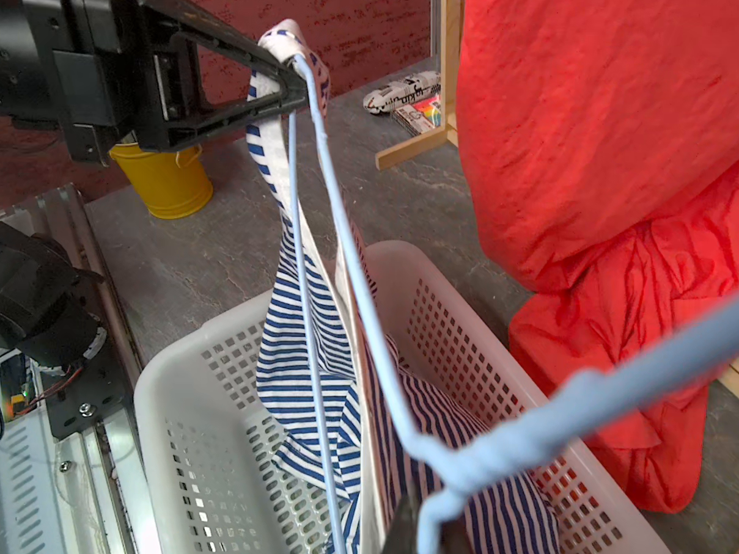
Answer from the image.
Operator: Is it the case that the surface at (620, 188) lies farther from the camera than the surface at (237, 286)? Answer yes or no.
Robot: no
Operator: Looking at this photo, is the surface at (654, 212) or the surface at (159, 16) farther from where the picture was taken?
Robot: the surface at (654, 212)
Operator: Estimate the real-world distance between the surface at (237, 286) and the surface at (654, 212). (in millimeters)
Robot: 484 millimetres
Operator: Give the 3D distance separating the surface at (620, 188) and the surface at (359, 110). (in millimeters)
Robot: 536 millimetres
